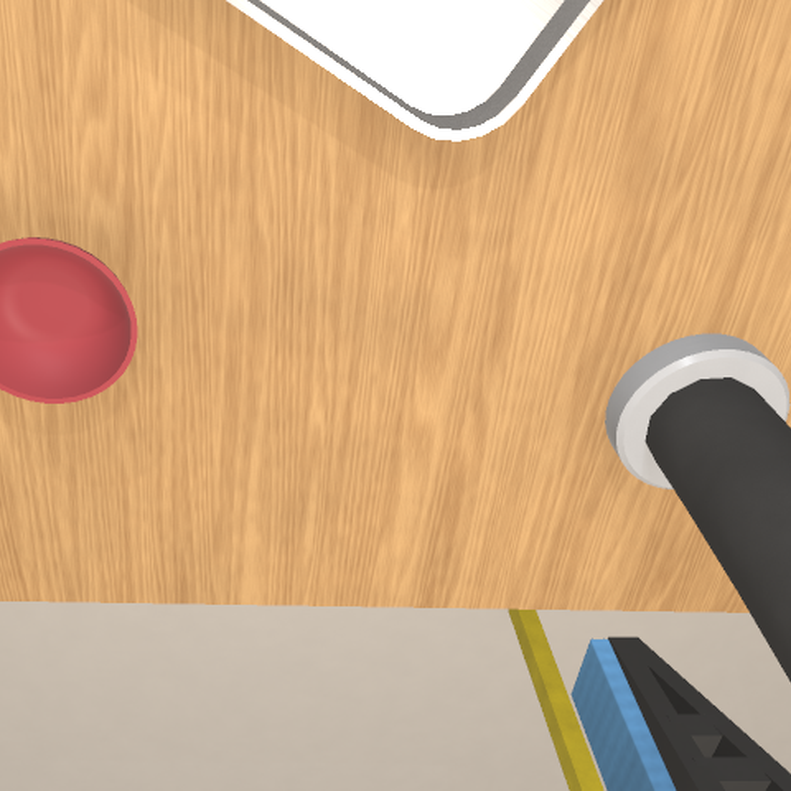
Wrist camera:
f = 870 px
The bowl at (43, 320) closer than 50 cm to the fingertips?
Yes

What is the fingertip distance to the point at (547, 81)? Use a full sentence.
The straight-line distance between the gripper tips and the point at (547, 81) is 34.9 cm.

How much more must the gripper move forward for its fingers to be level with the point at (132, 198)? Use a full sentence.
The fingertips would draw level with the point at (132, 198) after a forward move of 32.1 cm.

Left or right of the gripper: the point at (496, 406)? Use a full sentence.
Aligning the TCP with the point at (496, 406) requires a shift to the right.

